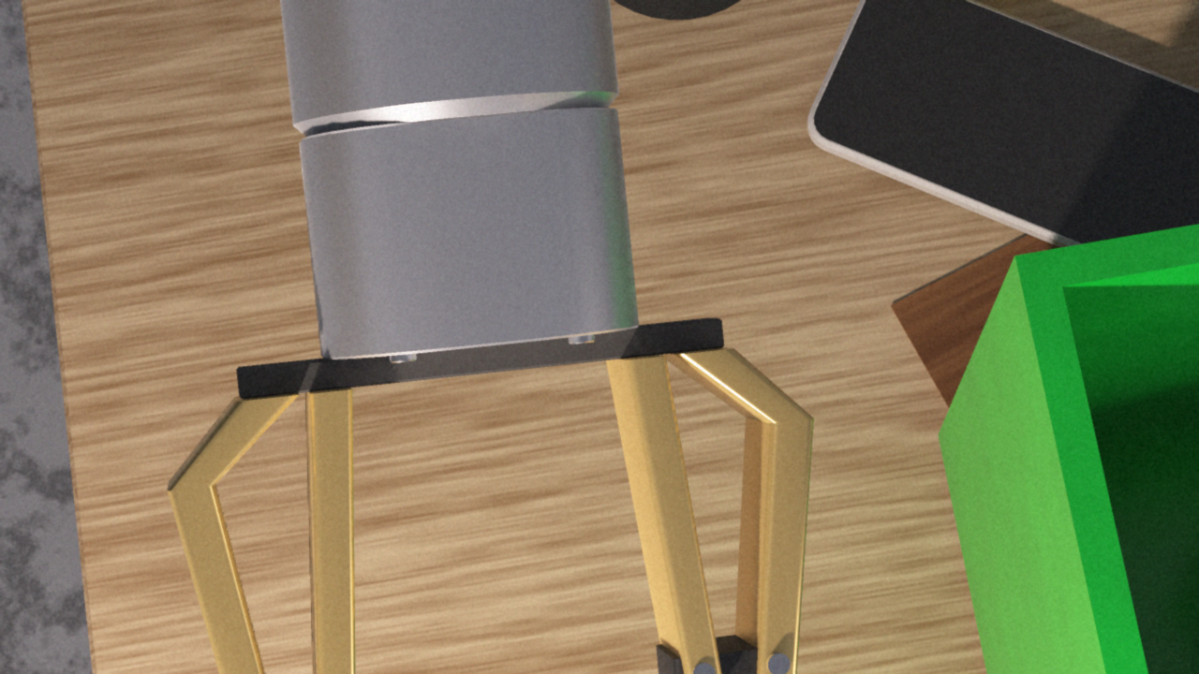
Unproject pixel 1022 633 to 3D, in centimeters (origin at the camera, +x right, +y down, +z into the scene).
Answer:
(12.5, 8.8, 71.7)

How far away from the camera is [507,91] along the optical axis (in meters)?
0.444

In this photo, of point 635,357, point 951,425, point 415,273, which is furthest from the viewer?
point 951,425

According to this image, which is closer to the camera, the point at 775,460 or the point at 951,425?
the point at 775,460

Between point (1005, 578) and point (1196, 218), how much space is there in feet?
0.582

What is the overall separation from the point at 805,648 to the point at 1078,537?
0.230 meters

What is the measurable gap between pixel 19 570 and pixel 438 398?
85.1cm

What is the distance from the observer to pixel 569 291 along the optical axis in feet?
1.484

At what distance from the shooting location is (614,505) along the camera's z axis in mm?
833

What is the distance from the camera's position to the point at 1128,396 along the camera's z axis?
30.29 inches

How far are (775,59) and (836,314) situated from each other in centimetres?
9.7

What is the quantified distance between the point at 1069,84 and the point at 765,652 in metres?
0.428

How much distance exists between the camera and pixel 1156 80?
2.793ft

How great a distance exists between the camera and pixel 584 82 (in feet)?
1.492

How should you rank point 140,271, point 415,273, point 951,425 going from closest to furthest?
point 415,273 < point 951,425 < point 140,271

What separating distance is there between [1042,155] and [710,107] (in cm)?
11.8

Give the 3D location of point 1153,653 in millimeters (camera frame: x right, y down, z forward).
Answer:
(185, 106, 807)

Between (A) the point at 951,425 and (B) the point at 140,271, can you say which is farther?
(B) the point at 140,271

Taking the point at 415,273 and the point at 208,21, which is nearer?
the point at 415,273

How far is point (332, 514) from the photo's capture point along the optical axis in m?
0.459

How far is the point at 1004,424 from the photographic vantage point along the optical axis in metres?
0.683

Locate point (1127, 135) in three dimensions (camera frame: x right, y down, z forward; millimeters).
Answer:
(184, -71, 847)

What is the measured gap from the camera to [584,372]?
845mm
